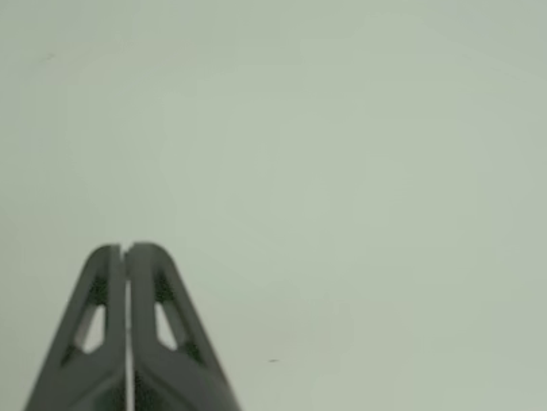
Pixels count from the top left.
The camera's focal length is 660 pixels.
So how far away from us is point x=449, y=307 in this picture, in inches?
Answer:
roughly 32.6 in
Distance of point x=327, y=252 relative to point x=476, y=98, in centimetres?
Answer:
roughly 21.7 cm
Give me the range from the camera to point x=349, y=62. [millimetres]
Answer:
roughly 666 mm
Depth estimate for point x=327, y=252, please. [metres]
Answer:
roughly 0.768 m
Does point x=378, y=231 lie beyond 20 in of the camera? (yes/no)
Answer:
yes
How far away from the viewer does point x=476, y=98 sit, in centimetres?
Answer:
roughly 70.4 cm
